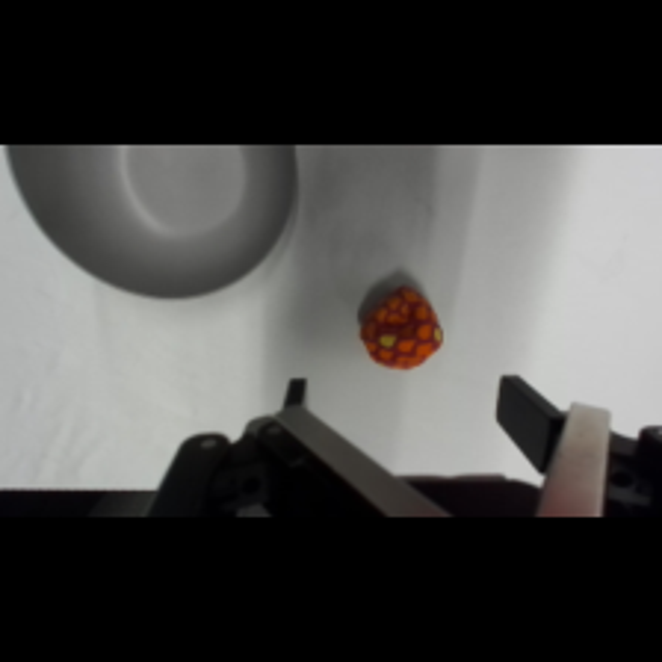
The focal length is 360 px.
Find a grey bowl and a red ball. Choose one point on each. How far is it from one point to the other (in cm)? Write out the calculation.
Grey bowl: at (155, 214), depth: about 28.5 cm
Red ball: at (403, 329), depth: about 27.1 cm
Difference in the image plane: about 21.6 cm
Depth difference = 28.5 - 27.1 = 1.4 cm
Distance = sqrt(difference in the image plane^2 + depth difference^2) = sqrt(21.6^2 + 1.4^2) = 21.6 cm
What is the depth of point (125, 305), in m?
0.311
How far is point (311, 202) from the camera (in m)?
0.290
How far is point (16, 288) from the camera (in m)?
0.301
